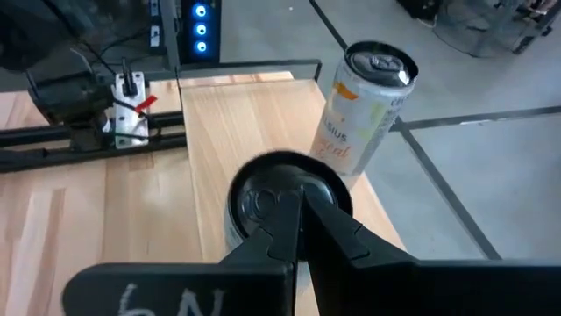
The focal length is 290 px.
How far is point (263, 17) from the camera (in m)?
2.529
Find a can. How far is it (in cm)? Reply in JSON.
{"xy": [377, 73], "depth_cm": 19.7}
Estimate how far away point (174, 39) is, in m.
1.400
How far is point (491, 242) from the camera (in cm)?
142.1
